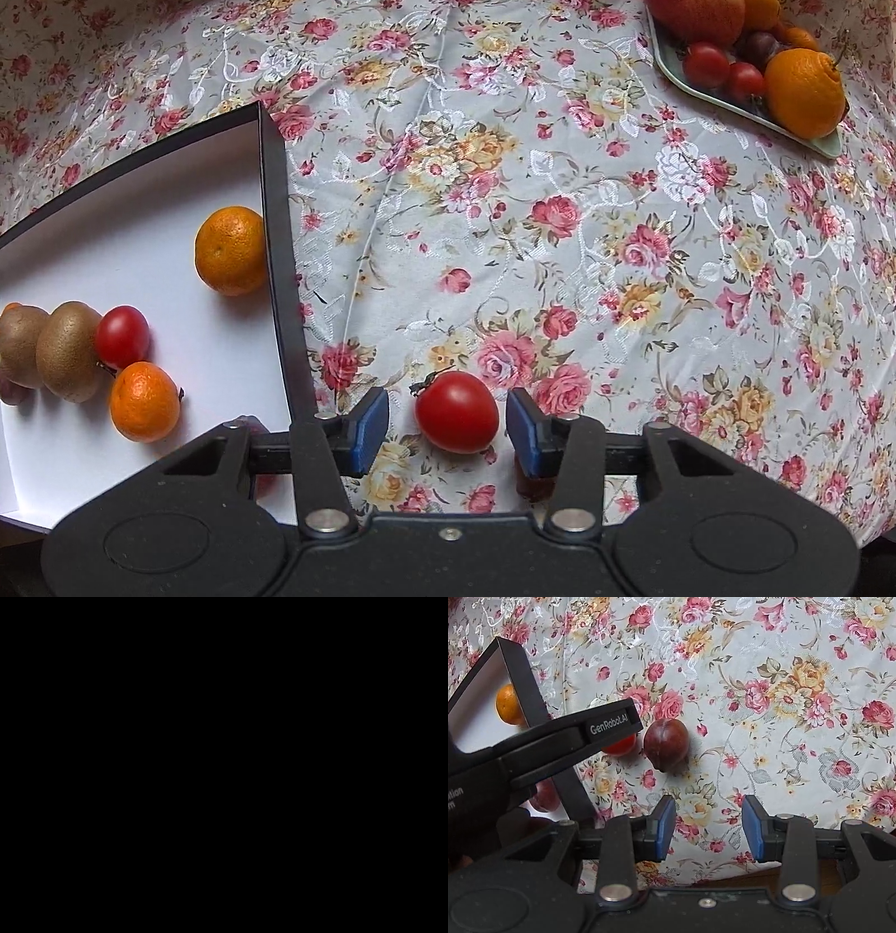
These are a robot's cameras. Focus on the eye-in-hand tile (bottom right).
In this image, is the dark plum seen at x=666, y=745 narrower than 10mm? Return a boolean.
false
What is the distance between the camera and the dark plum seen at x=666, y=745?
The depth is 8.9in.
